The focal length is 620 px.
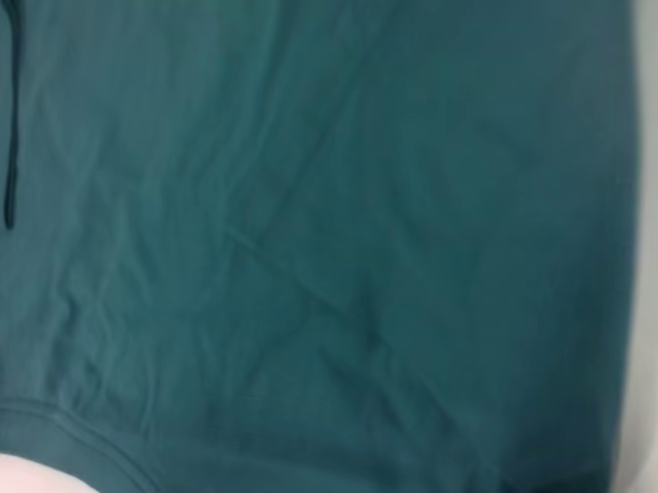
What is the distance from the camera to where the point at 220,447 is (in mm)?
254

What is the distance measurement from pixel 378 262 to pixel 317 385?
0.052 m

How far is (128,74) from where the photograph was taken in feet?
1.032

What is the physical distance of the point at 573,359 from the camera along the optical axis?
0.189 m

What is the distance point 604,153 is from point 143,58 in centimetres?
22.2

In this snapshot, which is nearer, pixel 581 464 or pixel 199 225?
pixel 581 464

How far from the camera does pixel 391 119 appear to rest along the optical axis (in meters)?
0.232

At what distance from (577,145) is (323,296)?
104mm

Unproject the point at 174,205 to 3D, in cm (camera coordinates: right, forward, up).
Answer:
(-7.4, 28.6, 2.0)

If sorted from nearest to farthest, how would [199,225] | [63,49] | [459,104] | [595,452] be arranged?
[595,452] → [459,104] → [199,225] → [63,49]

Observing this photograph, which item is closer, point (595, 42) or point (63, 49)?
point (595, 42)

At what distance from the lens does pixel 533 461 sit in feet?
0.629

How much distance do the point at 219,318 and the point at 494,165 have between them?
0.425 ft

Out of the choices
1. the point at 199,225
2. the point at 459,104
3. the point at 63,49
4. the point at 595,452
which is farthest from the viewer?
the point at 63,49

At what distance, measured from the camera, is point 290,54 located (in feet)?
0.858

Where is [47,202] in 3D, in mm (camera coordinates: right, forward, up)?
(-153, 335, 25)

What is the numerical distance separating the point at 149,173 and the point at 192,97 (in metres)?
0.042

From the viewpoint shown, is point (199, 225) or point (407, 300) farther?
point (199, 225)

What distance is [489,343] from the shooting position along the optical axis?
203 mm

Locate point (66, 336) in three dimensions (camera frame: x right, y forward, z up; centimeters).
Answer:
(-13.4, 31.2, -4.3)

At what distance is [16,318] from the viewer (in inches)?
13.15

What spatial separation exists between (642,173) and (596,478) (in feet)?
0.298

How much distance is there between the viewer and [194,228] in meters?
0.278
